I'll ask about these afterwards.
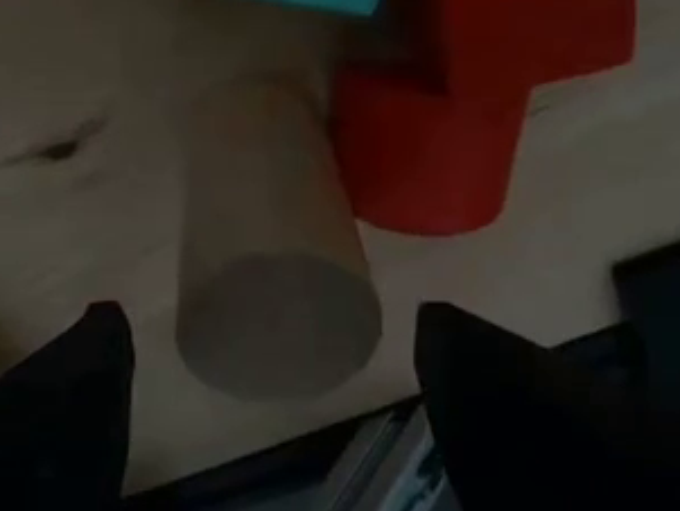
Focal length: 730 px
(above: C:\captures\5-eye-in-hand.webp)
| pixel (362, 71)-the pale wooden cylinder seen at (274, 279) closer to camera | pale wooden cylinder seen at (274, 279) |
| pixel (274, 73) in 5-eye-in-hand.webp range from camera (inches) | 5.6 |
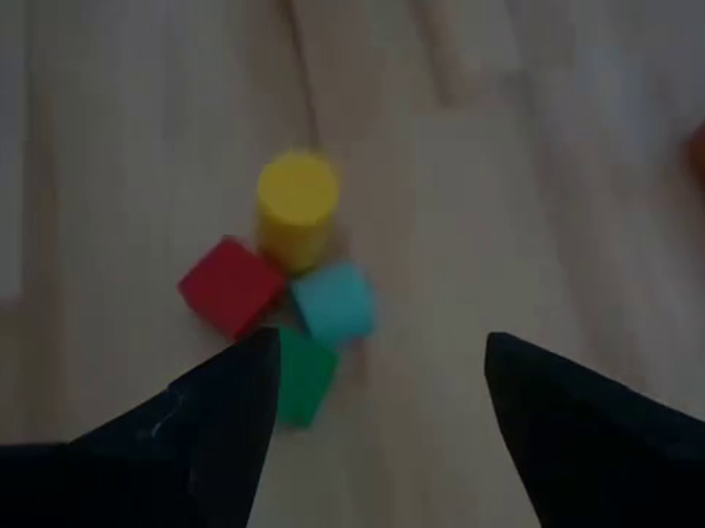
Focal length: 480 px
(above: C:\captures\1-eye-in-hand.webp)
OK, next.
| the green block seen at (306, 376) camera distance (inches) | 7.2 |
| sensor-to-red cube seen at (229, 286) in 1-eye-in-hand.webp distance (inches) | 7.2 |
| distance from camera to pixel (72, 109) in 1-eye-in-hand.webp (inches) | 8.9 |
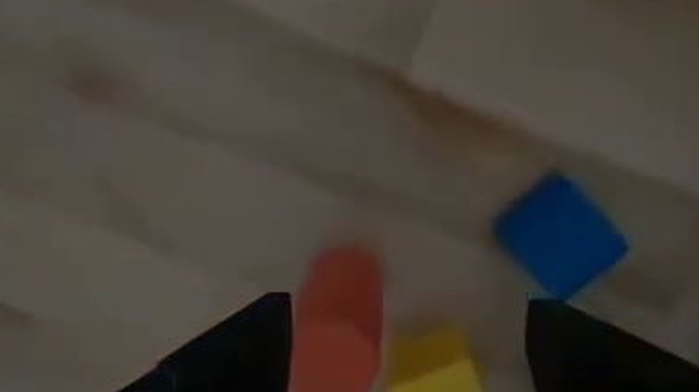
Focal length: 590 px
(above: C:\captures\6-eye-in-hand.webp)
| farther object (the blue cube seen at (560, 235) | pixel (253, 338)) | blue cube seen at (560, 235) |
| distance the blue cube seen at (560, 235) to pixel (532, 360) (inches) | 4.1 |
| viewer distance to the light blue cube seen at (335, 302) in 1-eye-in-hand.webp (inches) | 7.9 |
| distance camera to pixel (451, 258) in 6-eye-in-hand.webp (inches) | 8.7 |
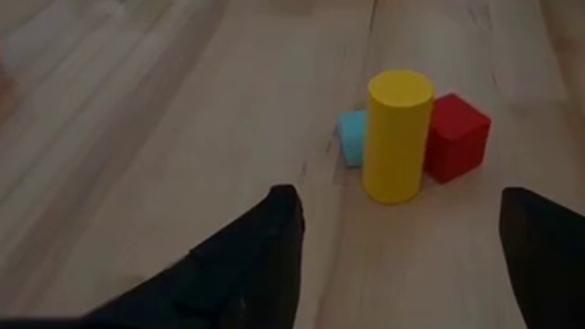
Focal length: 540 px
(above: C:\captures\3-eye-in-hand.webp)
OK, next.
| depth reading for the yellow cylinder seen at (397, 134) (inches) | 9.1 |
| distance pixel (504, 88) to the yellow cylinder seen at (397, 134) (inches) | 5.3 |
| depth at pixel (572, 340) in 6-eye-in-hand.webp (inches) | 3.3 |
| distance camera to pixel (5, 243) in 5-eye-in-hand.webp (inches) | 6.3 |
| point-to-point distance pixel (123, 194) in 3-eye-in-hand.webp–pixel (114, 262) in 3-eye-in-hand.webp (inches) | 1.6 |
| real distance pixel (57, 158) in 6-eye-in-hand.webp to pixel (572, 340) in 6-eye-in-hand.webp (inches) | 7.9 |
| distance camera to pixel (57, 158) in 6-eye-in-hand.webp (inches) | 8.7 |
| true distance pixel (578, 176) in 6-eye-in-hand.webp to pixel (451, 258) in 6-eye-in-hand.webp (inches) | 2.1 |
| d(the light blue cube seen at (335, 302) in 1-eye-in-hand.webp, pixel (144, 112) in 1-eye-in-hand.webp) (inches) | 5.4 |
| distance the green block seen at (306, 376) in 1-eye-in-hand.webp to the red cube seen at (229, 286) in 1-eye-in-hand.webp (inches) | 1.8 |
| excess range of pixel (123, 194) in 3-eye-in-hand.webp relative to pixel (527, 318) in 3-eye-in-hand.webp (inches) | 7.2 |
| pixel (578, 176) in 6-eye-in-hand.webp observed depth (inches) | 8.2 |
